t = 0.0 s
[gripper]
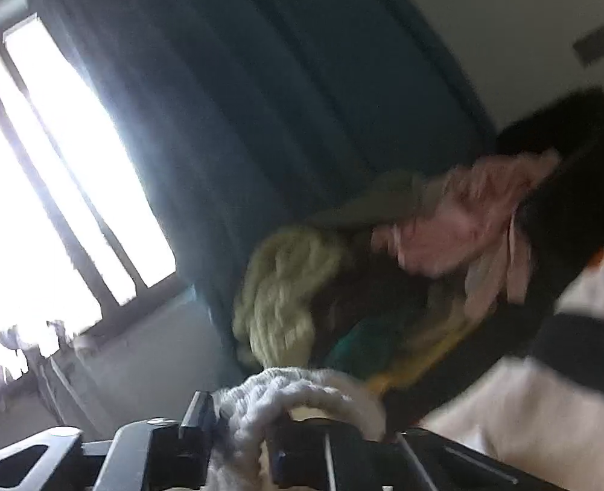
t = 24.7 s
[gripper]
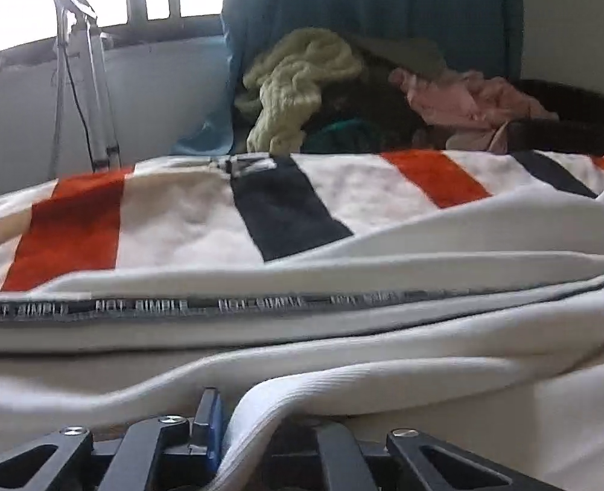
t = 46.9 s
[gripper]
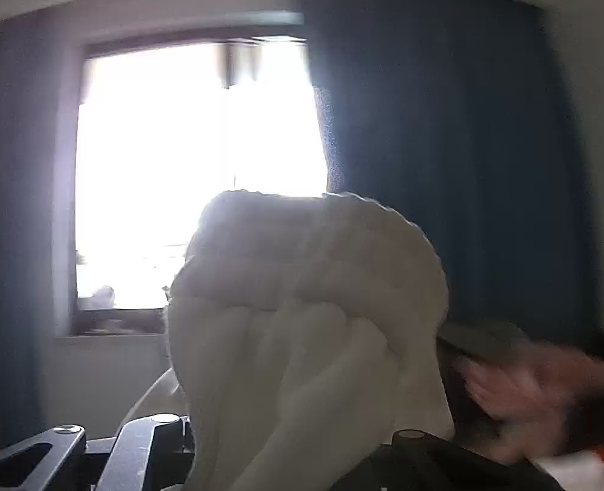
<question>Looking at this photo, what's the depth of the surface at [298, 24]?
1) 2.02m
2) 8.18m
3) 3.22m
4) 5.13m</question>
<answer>1</answer>
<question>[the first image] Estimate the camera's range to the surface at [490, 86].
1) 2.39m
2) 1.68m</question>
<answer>2</answer>
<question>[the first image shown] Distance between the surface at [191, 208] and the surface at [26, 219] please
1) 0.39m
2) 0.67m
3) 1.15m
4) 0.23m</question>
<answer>2</answer>
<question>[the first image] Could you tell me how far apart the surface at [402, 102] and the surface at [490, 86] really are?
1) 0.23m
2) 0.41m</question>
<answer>2</answer>
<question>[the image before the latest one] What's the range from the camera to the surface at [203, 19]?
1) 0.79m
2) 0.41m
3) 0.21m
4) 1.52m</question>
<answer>4</answer>
